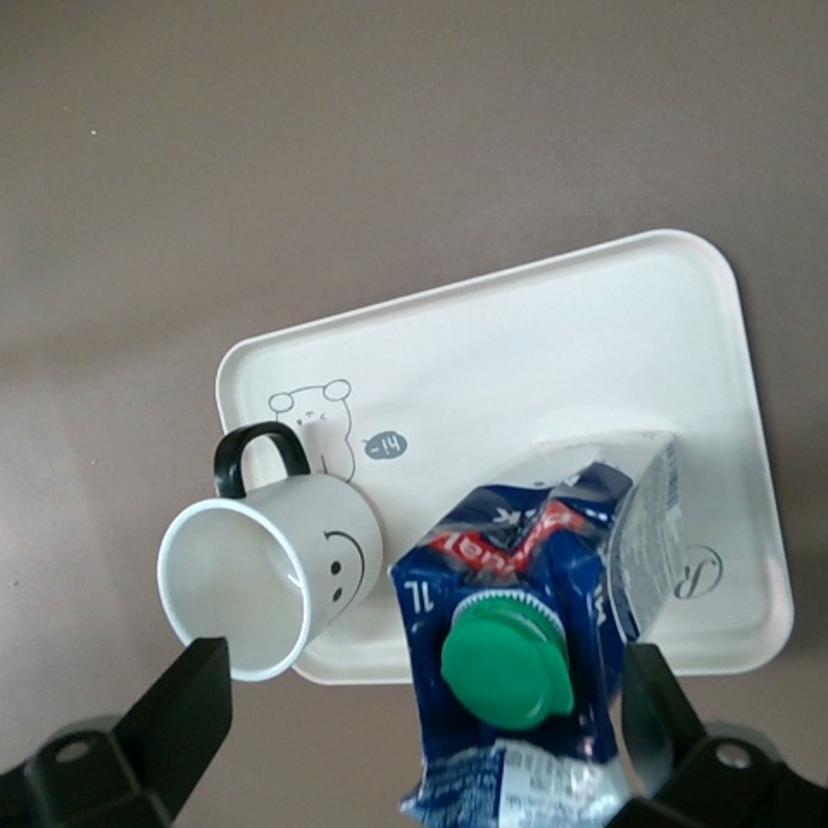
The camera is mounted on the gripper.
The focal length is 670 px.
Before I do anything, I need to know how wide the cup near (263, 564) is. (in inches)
About 4.6in across.
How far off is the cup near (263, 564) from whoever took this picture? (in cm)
Roughly 41.6cm.
